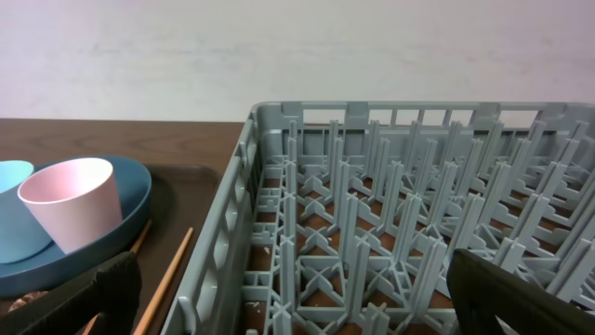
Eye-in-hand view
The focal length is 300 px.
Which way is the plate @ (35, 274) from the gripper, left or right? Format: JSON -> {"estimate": "left"}
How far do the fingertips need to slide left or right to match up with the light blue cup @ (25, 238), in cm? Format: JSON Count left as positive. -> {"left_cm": 26.5}
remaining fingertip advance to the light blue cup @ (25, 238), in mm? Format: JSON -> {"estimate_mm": 163}
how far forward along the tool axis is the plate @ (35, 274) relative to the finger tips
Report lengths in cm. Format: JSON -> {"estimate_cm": 11.6}
